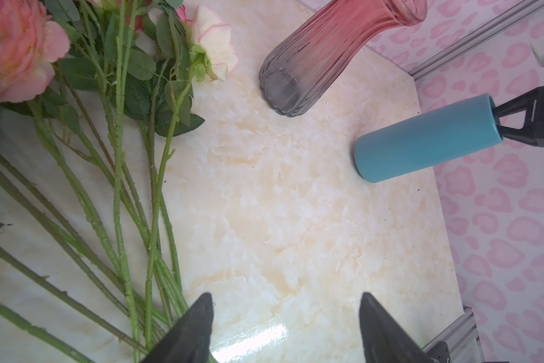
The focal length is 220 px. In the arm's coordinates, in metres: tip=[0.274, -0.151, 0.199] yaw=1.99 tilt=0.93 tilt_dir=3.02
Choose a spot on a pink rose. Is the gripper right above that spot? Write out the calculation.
Pink rose: at (29, 51)
Spot straight below the gripper: (186, 273)
Gap right in the picture ≈ -0.134 m
Gap up in the picture ≈ 0.145 m
Picture right, in the arm's axes = (cos(yaw), sin(yaw)) = (cos(1.99), sin(1.99)) = (-0.407, 0.913)
Picture up, in the arm's axes = (-sin(yaw), cos(yaw)) = (-0.913, -0.407)
Move = gap right * picture right + gap up * picture up = -0.134 * (-0.407, 0.913) + 0.145 * (-0.913, -0.407) = (-0.078, -0.181) m
Goal = tip + move = (0.274, -0.151) + (-0.078, -0.181) = (0.196, -0.332) m
Distance to move = sqrt((-0.078)^2 + (-0.181)^2) = 0.197 m
Lined up (within 0.02 m)? 0.197 >= 0.02, so no
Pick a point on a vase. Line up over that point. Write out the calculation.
Vase: at (306, 62)
Spot straight below the gripper: (186, 273)
Gap right in the picture ≈ 0.098 m
Gap up in the picture ≈ 0.243 m
Picture right, in the arm's axes = (cos(yaw), sin(yaw)) = (cos(1.99), sin(1.99)) = (-0.407, 0.913)
Picture up, in the arm's axes = (-sin(yaw), cos(yaw)) = (-0.913, -0.407)
Move = gap right * picture right + gap up * picture up = 0.098 * (-0.407, 0.913) + 0.243 * (-0.913, -0.407) = (-0.262, -0.009) m
Goal = tip + move = (0.274, -0.151) + (-0.262, -0.009) = (0.012, -0.160) m
Distance to move = sqrt((-0.262)^2 + (-0.009)^2) = 0.262 m
Lined up before moving (within 0.02 m)? 0.262 >= 0.02, so no
